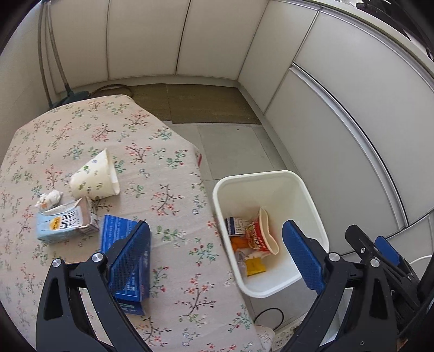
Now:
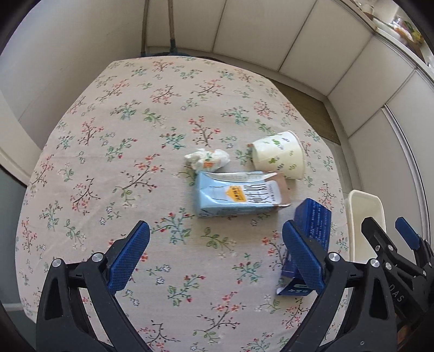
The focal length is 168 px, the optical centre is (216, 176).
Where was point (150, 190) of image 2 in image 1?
[29, 231]
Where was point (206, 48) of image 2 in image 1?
[103, 78]
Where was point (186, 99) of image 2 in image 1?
[44, 153]
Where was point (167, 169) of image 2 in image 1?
[35, 214]
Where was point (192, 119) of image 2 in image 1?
[47, 169]
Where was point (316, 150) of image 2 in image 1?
[158, 151]
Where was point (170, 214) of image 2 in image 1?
[37, 245]
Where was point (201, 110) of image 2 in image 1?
[52, 158]
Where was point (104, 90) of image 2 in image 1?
[9, 162]
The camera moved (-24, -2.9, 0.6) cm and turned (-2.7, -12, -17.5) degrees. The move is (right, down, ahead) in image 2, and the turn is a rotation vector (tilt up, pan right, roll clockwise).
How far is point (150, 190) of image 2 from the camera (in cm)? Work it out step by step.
Match in image 1: (29, 231)
Lens distortion: too large to triangulate
Depth ≈ 20.5 cm
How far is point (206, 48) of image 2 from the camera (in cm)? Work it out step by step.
Match in image 1: (103, 78)
Lens distortion: too large to triangulate
Depth ≈ 72.3 cm
